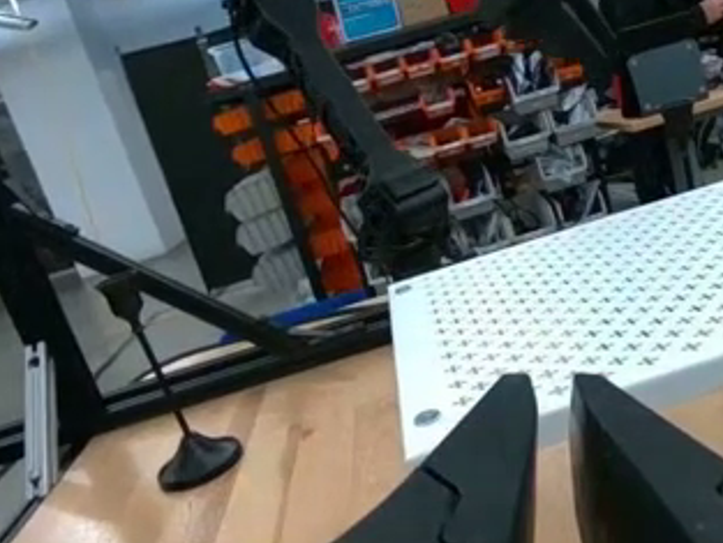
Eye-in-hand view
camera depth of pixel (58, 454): 76.7 cm
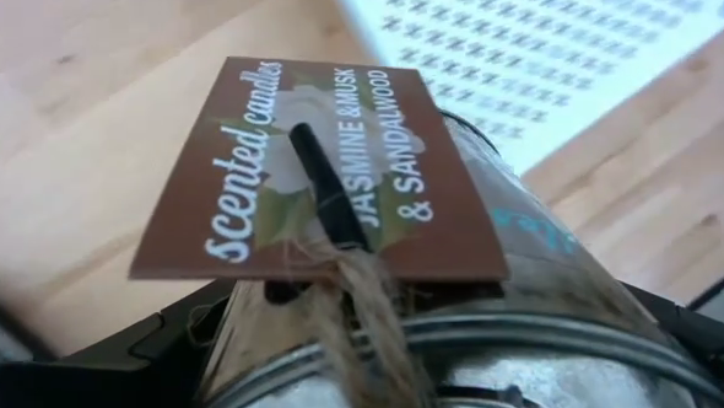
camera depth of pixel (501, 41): 20.1 cm
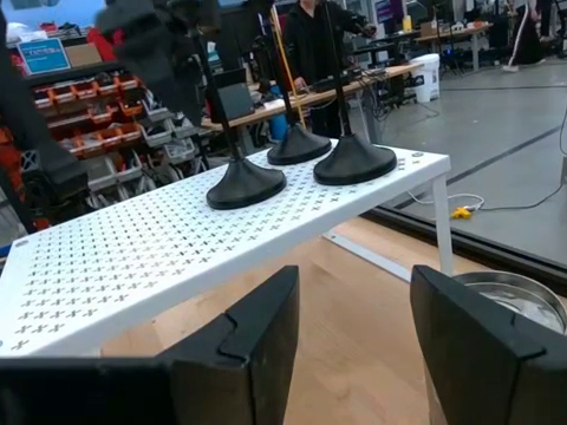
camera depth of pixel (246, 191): 30.0 cm
